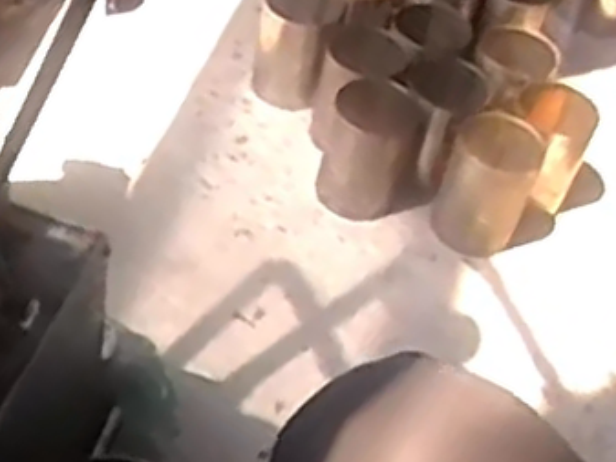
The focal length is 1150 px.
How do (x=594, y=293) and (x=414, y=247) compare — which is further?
(x=594, y=293)

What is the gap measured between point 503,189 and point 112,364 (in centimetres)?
47.1

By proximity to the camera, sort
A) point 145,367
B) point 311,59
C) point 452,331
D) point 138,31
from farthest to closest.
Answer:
point 138,31, point 311,59, point 452,331, point 145,367

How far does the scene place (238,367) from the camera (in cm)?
113.0

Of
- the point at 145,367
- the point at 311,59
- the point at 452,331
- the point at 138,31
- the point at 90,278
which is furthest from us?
the point at 138,31

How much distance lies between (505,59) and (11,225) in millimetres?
690

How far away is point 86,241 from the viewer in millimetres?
872

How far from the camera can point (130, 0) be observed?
1546mm

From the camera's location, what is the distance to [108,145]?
4.825 ft

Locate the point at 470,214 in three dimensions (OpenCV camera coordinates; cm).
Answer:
(18.1, -1.9, 130.8)

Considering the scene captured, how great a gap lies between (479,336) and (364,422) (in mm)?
716

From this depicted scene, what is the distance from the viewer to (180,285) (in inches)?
47.02

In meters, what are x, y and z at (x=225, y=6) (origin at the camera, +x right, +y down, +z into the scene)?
(-0.120, -0.328, 1.654)

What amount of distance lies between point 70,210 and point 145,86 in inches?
14.21

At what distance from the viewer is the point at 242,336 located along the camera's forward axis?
116.5cm

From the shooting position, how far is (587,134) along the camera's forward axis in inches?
51.66

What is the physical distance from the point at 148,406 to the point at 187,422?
0.130 feet

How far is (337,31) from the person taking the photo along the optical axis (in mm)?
1279

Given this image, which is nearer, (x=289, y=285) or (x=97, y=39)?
(x=289, y=285)

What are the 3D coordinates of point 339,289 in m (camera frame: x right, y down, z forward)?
(0.032, 0.061, 1.226)

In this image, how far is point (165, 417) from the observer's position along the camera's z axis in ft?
3.47

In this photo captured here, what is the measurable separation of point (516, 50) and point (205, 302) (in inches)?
18.62

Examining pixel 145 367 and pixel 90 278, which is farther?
pixel 145 367
